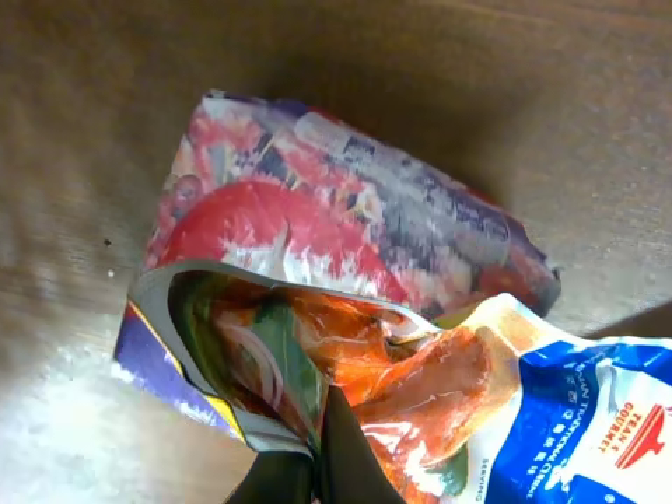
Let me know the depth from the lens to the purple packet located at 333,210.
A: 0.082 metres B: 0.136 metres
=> B
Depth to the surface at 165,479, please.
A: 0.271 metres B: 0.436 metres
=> A
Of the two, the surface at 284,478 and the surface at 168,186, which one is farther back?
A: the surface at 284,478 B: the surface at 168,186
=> B
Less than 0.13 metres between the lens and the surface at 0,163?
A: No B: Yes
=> A
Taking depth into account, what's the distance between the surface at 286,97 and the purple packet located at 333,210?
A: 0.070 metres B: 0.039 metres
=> A
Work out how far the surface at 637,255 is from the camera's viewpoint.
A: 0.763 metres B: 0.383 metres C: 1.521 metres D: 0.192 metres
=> D
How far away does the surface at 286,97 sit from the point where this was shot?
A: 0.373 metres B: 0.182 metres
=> B
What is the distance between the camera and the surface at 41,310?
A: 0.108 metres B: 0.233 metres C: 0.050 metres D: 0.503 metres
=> B
